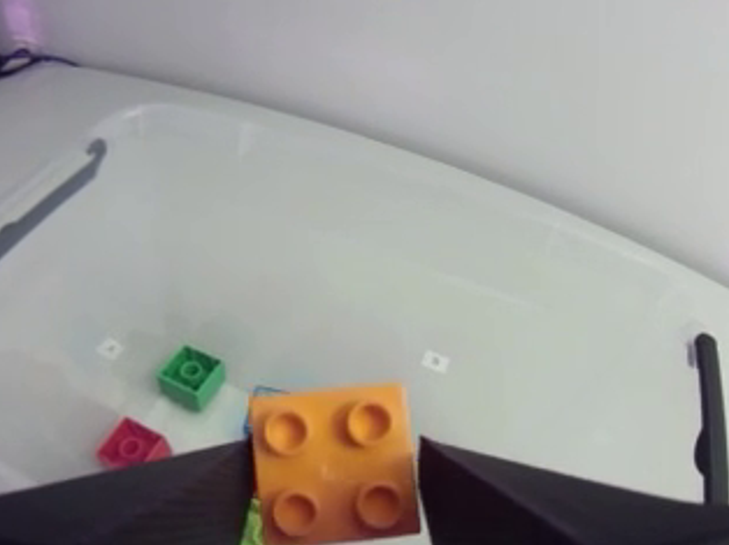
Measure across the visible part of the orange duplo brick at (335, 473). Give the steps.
Real size ~ 3.8 cm
Opposite edges: (327, 387), (342, 542)
Size in the image = sqrt((342 - 327)**2 + (542 - 387)**2) = 156 px
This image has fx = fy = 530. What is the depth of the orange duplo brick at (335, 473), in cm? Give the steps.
Distance = focal length * real size / size in the image = 530 * 3.8 / 156 = 12.9 cm
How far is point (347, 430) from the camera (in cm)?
12.5
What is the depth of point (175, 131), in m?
0.236
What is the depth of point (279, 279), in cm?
41.6
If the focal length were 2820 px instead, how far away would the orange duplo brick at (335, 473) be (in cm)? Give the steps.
Distance = focal length * real size / size in the image = 2820 * 3.8 / 156 = 68.7 cm
